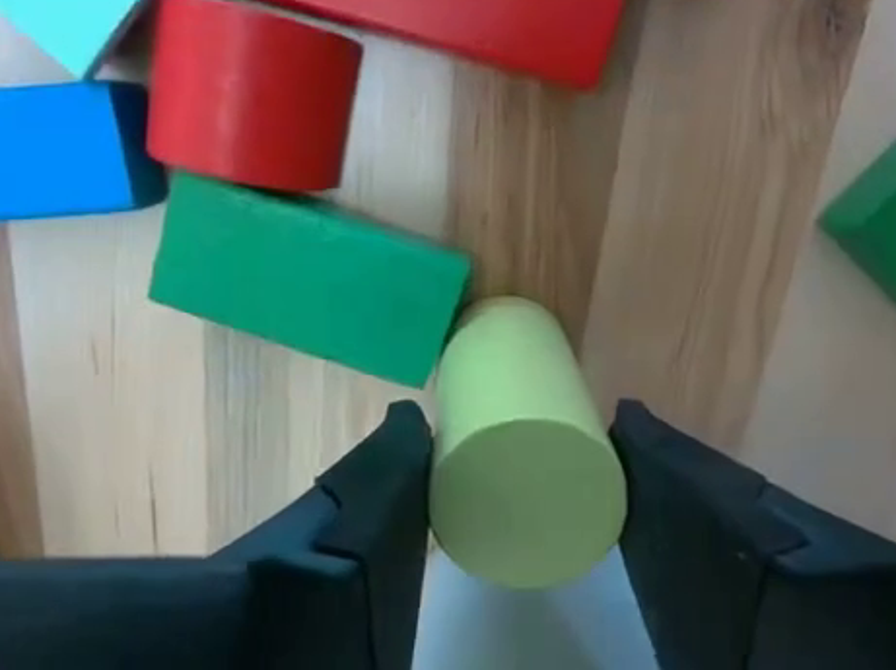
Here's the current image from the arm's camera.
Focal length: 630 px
1. Towing the green bar @ (306, 280) and the yellow-green cylinder @ (523, 469) away from the lens together, is the yellow-green cylinder @ (523, 469) the trailing one?
yes
2. If the yellow-green cylinder @ (523, 469) tows the red cylinder @ (251, 90) behind it, which way is the pair heading in the image, right or left?
right
3. Measuring horizontal pixel position from the image's left edge, is the long red bar @ (451, 10) farther from that edge than the red cylinder @ (251, 90)?
yes
4. To guide a person at the camera from the long red bar @ (451, 10) to the green bar @ (306, 280), do I say go right or left?
left
5. What sign is the green bar @ (306, 280)'s horizontal offset from centre if leftward counts as positive, negative or positive?
positive
